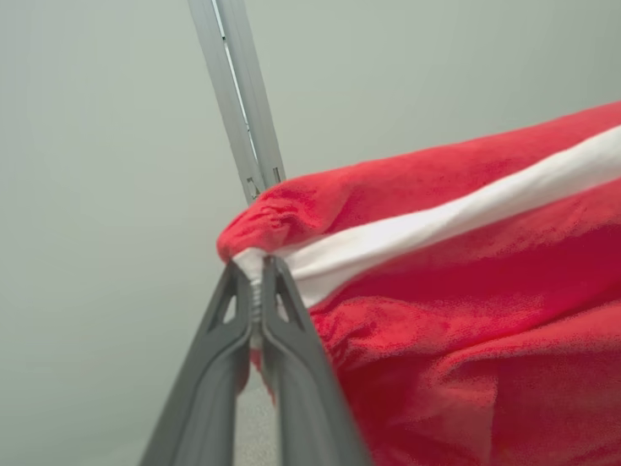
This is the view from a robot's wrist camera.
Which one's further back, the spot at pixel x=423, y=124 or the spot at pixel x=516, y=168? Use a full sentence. Seen from the camera, of the spot at pixel x=423, y=124 and the spot at pixel x=516, y=168 the further one is the spot at pixel x=423, y=124.
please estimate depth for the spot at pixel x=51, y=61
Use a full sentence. Relative to the camera, the spot at pixel x=51, y=61 sits at a depth of 466 millimetres.
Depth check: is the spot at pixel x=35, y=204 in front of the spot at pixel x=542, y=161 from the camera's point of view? No.
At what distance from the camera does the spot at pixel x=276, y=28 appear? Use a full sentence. In this image, the depth of the spot at pixel x=276, y=28 is roughly 584 millimetres.
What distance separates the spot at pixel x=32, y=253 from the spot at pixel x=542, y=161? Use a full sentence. The distance separating the spot at pixel x=32, y=253 and the spot at pixel x=542, y=161 is roughly 588 millimetres.
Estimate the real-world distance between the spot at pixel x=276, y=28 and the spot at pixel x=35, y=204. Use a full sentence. As the crow flies, the spot at pixel x=276, y=28 to the spot at pixel x=35, y=204 is 411 millimetres.
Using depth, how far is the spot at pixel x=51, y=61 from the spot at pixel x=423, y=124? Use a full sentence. The estimated distance from the spot at pixel x=423, y=124 to the spot at pixel x=51, y=61 is 572 millimetres.
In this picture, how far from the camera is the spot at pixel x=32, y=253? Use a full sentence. From the look of it, the spot at pixel x=32, y=253 is 512 millimetres from the camera.
